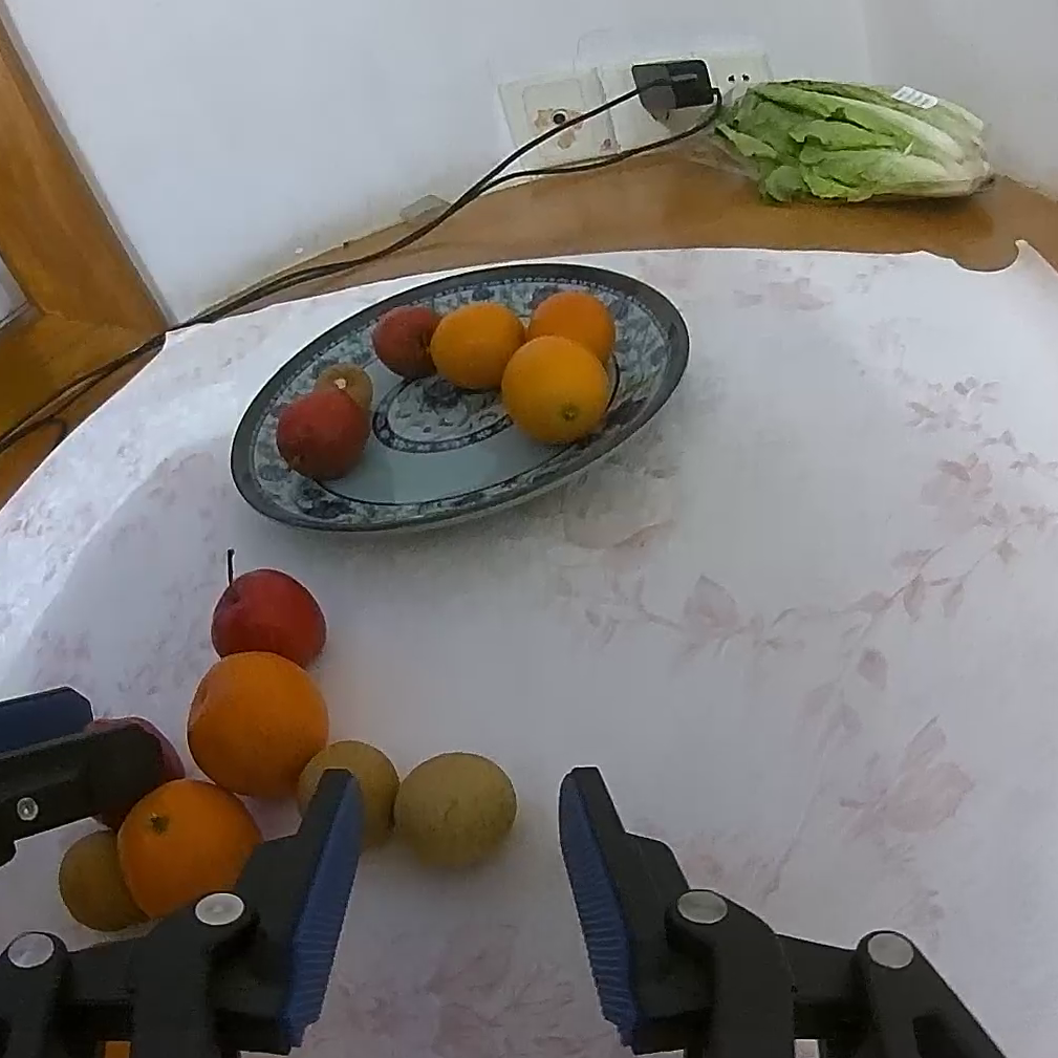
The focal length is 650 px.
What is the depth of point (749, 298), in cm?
23.9
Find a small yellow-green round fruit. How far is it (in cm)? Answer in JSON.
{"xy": [453, 813], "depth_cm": 12.4}
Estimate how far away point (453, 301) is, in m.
0.281
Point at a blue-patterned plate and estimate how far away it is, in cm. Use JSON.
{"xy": [441, 457], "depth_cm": 21.5}
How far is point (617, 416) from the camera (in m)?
0.196
